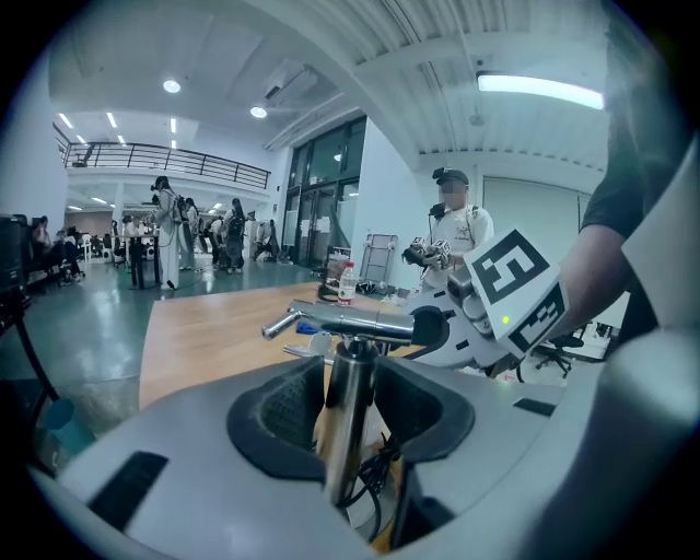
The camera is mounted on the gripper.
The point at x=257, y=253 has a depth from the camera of 192 inches.
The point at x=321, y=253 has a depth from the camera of 167 inches.
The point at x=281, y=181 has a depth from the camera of 183 inches.
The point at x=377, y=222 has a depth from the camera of 121 inches.
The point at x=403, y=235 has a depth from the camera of 112 inches.
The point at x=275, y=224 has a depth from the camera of 198 inches.
